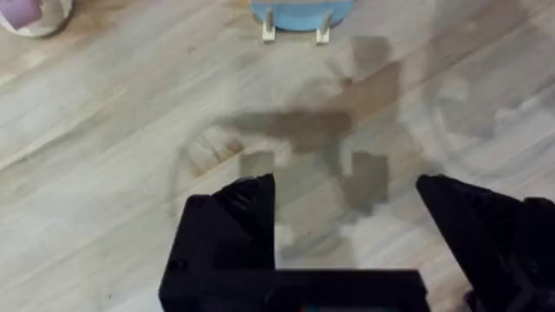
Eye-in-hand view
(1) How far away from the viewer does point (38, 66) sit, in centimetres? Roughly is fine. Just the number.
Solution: 40
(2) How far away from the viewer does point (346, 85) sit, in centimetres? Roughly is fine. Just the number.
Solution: 41
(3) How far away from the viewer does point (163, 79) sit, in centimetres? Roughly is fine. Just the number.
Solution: 41
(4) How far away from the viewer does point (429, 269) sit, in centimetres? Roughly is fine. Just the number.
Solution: 42
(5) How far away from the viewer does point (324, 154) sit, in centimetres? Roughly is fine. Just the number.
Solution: 41
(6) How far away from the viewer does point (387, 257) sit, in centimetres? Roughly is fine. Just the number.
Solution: 42
